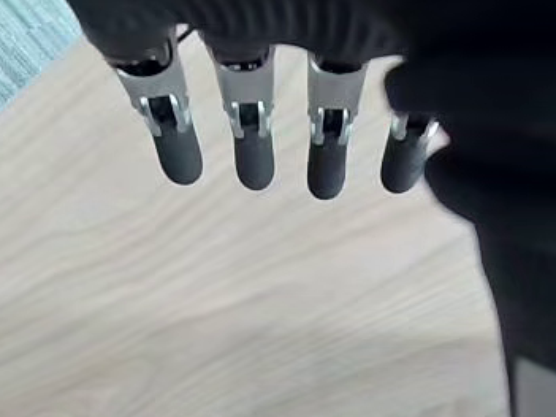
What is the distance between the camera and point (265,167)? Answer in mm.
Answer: 171 mm or so.
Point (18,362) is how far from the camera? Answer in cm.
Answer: Somewhere near 34.6 cm.
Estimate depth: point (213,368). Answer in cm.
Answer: Somewhere near 31.4 cm.
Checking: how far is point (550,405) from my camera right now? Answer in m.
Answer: Maybe 0.063 m.
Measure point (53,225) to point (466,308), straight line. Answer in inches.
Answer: Straight line: 9.9 in.
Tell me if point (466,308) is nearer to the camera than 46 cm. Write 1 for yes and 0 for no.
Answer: 1
